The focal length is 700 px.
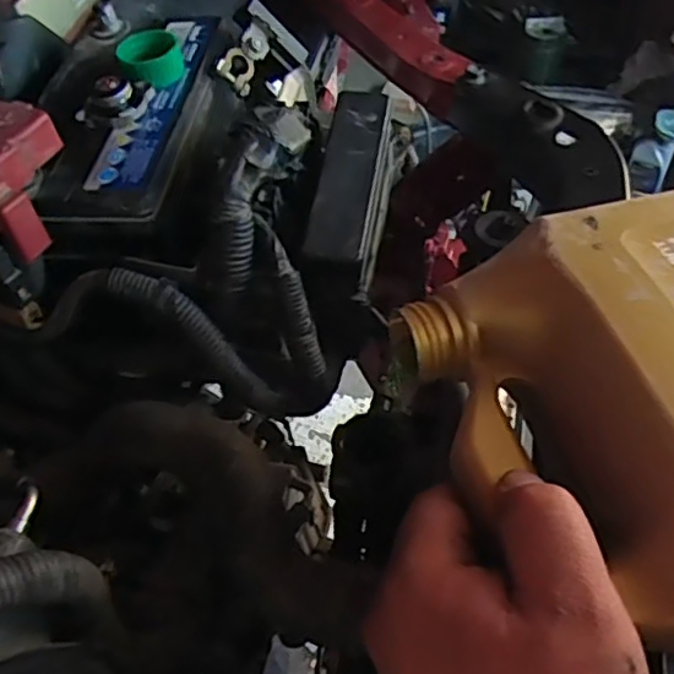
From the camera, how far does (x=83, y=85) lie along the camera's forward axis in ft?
1.69

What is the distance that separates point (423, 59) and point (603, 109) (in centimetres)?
162.1

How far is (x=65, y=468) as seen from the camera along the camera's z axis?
0.53 m

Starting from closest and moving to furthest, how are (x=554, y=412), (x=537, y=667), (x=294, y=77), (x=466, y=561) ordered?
(x=537, y=667) → (x=466, y=561) → (x=554, y=412) → (x=294, y=77)

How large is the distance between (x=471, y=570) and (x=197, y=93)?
40.6cm

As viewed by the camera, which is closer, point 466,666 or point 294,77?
point 466,666

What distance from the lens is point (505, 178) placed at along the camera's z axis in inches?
21.81

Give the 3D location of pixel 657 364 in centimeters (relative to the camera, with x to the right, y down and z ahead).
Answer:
(12.2, 1.0, 26.8)

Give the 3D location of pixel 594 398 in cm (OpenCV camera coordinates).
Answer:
(10.5, 2.5, 28.8)

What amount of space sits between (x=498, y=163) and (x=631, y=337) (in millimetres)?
309

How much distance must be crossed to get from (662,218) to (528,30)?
2.04 m

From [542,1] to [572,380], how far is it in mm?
2487

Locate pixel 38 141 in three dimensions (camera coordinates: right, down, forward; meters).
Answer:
(-0.185, -0.121, 0.437)

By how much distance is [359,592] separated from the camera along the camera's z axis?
0.35 meters

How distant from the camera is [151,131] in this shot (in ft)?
1.57

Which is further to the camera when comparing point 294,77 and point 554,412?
point 294,77

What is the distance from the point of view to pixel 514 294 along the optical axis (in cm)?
30.7

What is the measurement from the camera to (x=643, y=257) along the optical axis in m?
0.30

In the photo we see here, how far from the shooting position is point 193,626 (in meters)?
0.47

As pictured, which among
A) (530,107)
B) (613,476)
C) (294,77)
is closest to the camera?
(613,476)

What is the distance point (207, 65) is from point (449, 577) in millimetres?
436

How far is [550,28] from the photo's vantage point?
6.742 feet
